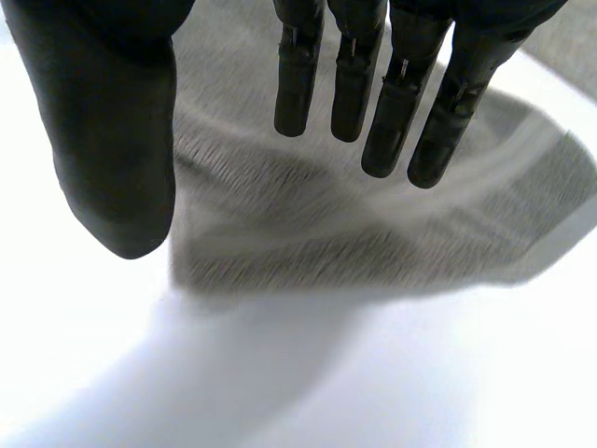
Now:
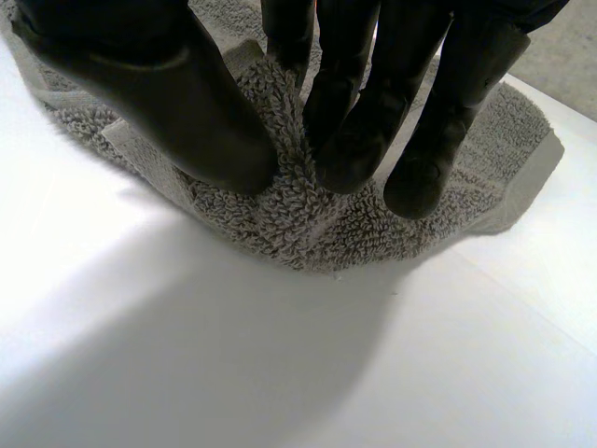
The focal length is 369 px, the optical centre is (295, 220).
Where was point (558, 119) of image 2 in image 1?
out of view
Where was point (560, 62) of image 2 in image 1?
out of view
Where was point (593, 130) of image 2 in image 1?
out of view
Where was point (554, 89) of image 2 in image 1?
out of view
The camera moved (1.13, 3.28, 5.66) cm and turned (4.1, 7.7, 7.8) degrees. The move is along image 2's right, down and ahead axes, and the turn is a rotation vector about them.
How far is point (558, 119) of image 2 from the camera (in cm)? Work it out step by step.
Match in image 1: out of view, so can't triangulate
Depth ≈ 49.6 cm
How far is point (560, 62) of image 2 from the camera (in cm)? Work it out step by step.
Match in image 1: out of view, so can't triangulate
Depth ≈ 54.8 cm
